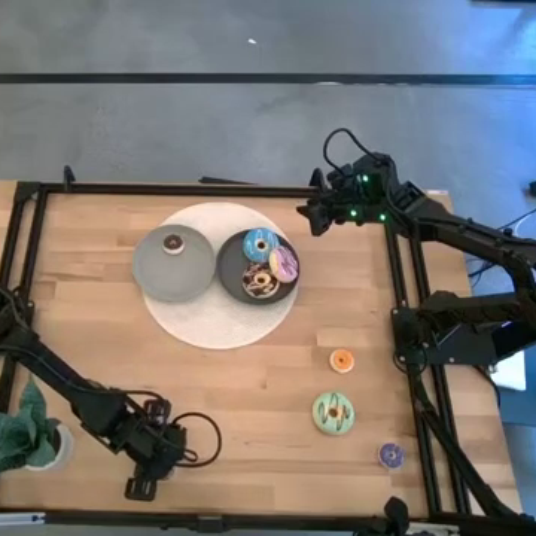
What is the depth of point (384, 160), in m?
0.839
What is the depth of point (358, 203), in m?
0.906
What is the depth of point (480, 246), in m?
0.734
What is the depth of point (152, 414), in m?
0.910
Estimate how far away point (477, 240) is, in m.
0.732
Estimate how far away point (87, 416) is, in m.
0.727
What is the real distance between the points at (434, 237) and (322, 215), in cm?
19.9
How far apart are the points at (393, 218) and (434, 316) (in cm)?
22.6
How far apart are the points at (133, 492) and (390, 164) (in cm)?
72.5
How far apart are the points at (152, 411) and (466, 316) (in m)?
0.607
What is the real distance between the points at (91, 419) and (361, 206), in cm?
61.3
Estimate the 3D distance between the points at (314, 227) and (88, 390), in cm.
50.9
